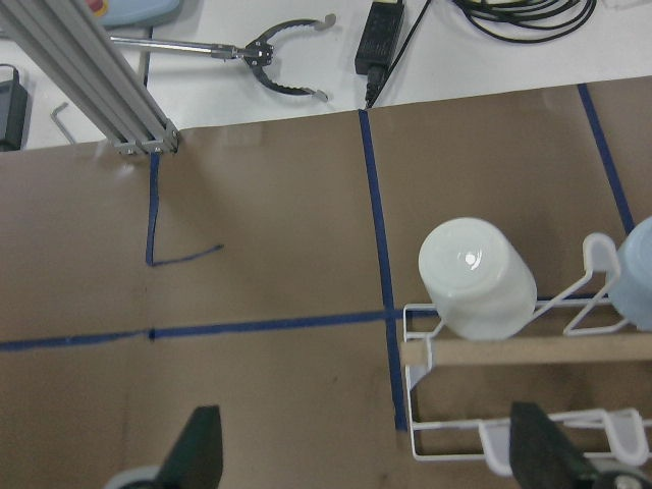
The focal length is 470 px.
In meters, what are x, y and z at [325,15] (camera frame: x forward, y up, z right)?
(0.679, 0.328, -0.004)

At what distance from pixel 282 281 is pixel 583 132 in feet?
1.13

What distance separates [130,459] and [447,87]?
1.814 feet

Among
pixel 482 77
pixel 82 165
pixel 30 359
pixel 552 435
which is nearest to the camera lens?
pixel 552 435

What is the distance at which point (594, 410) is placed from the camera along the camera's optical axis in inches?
15.57

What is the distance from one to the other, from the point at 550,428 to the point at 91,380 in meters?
0.45

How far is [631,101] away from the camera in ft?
1.62

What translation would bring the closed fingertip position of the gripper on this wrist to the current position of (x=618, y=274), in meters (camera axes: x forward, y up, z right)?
(0.162, 0.037, 0.186)

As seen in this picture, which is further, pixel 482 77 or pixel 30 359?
pixel 482 77

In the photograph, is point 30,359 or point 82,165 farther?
point 82,165

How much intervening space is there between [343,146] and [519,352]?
0.32 m

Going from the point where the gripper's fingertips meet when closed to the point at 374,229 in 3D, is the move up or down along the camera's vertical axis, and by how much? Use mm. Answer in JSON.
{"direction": "up", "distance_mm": 73}

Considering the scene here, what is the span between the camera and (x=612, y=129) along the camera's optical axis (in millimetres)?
486

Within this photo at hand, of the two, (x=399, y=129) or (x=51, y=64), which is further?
(x=399, y=129)

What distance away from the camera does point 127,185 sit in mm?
527

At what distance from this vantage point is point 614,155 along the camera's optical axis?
47.6cm

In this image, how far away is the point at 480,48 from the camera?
631mm

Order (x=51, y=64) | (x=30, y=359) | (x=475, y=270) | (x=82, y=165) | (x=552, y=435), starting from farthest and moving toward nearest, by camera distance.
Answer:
1. (x=82, y=165)
2. (x=30, y=359)
3. (x=51, y=64)
4. (x=475, y=270)
5. (x=552, y=435)

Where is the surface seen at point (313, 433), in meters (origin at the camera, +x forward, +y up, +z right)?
(0.417, -0.166, -0.013)

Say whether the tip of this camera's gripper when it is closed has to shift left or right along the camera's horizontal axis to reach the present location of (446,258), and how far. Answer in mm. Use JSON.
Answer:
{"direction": "right", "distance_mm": 64}

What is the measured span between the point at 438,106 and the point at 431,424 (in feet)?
1.07

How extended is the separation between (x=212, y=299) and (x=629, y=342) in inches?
13.81

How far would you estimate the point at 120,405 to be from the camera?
1.456 ft

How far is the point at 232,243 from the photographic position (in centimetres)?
48.9

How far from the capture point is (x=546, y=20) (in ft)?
2.08

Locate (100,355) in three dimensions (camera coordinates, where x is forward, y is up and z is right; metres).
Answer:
(0.463, -0.108, -0.223)

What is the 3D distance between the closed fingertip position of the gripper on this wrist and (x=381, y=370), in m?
0.28
